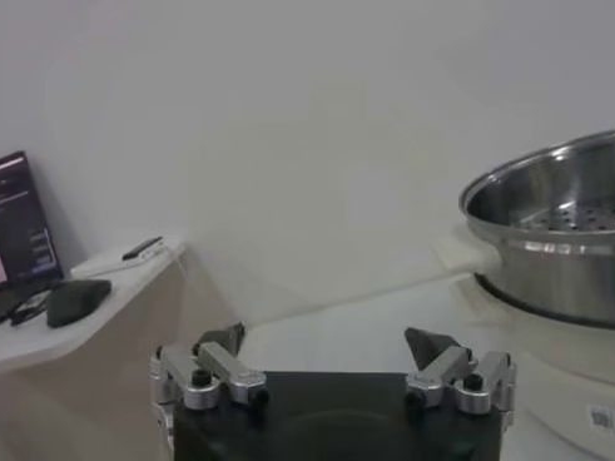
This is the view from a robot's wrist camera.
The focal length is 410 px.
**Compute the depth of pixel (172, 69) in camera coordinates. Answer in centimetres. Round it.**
70 centimetres

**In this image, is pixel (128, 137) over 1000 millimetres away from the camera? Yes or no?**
no

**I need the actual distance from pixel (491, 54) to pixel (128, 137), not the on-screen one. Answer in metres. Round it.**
0.63 metres

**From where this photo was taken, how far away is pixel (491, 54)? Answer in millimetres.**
624 millimetres

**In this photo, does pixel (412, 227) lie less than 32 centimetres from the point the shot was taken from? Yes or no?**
no

